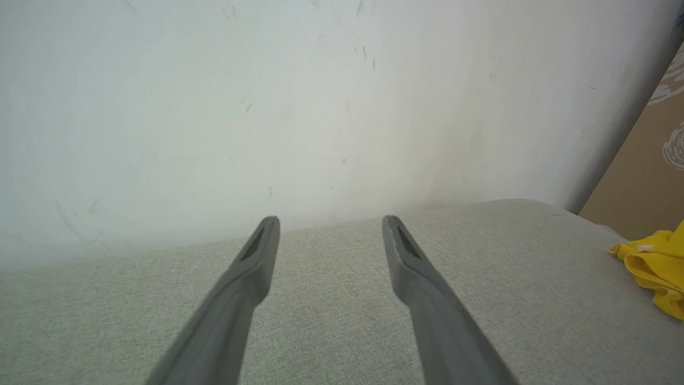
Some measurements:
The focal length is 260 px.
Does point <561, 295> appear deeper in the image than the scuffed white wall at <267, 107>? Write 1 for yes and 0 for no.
0
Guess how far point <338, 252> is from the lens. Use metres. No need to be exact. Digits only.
0.28
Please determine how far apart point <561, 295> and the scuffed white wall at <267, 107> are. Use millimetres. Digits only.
390
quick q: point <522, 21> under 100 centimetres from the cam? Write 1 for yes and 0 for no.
1
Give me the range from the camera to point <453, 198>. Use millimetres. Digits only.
616
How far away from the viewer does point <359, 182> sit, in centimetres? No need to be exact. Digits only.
48
